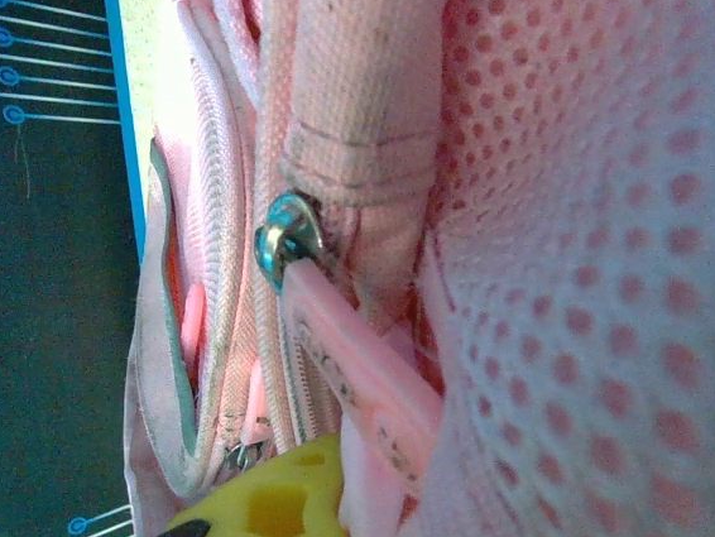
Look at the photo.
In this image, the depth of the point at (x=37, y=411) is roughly 51.2 cm.
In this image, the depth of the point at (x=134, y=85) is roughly 48.4 cm.
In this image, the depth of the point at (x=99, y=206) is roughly 55.2 cm.
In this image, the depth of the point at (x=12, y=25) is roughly 50.3 cm.
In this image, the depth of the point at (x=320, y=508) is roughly 6.4 cm.
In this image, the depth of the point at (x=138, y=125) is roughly 48.9 cm.
